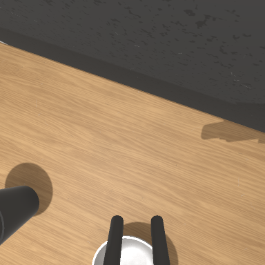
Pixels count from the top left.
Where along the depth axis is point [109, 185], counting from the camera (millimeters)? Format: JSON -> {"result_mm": 329}
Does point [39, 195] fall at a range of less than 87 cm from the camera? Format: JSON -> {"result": true}
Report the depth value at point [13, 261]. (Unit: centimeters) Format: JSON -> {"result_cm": 37.2}
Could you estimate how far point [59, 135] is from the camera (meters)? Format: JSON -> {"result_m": 0.347}
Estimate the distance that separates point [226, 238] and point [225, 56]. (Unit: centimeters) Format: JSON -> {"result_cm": 25.9}
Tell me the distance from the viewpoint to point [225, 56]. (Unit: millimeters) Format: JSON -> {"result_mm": 175}
